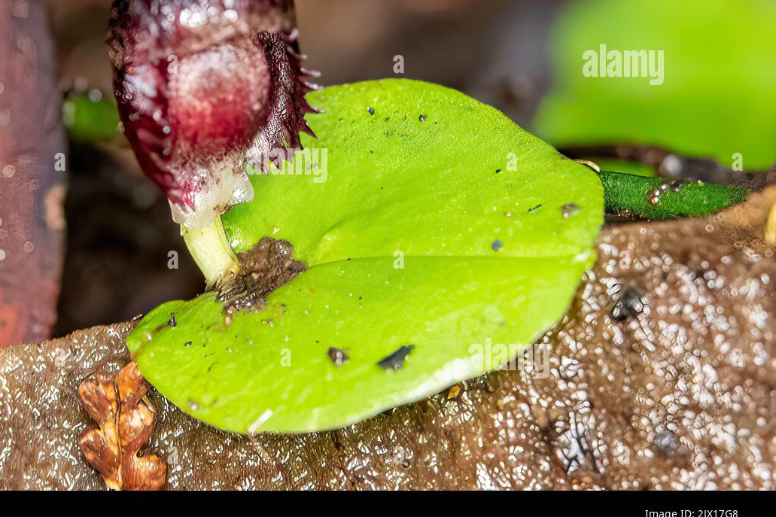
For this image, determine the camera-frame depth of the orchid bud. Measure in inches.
2.0in
